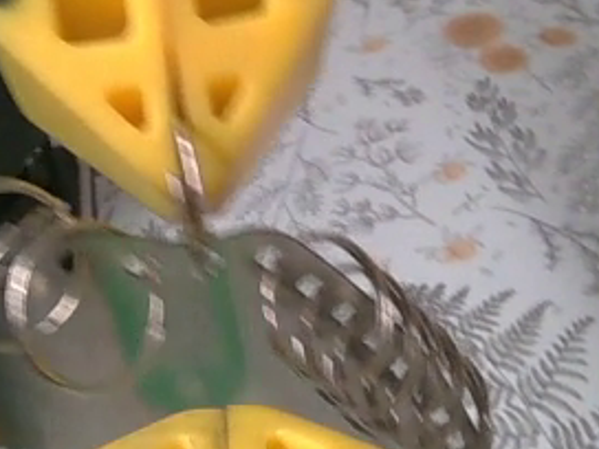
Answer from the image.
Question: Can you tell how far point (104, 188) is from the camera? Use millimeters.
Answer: 542 millimeters

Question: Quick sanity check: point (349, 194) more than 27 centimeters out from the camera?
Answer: Yep

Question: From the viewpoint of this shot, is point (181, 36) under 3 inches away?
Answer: Nope

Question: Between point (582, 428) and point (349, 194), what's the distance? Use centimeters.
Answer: 18 centimeters

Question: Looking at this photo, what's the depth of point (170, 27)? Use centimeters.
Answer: 11 centimeters

